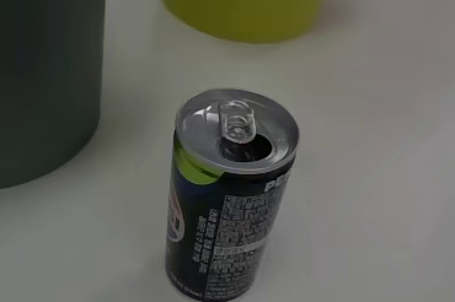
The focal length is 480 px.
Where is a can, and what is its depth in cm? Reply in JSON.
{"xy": [229, 197], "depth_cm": 19.5}
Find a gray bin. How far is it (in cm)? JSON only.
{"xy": [14, 0], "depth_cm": 21.4}
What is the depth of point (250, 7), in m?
0.41
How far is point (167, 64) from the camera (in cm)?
40.0
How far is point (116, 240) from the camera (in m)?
0.28
